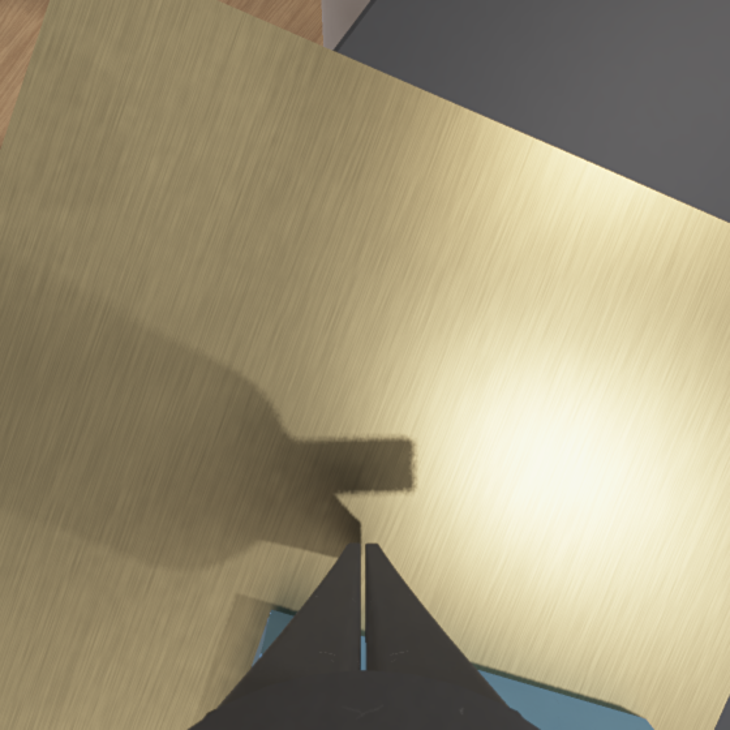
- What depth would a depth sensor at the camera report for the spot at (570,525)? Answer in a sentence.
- Along the camera's viewing axis, the spot at (570,525) is 143 millimeters out.
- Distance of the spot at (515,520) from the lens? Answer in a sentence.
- The range from the camera to the spot at (515,520) is 142 millimeters.
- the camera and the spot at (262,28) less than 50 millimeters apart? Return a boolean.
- false
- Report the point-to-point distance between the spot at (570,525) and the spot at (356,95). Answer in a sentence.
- As the crow flies, the spot at (570,525) to the spot at (356,95) is 143 millimeters.
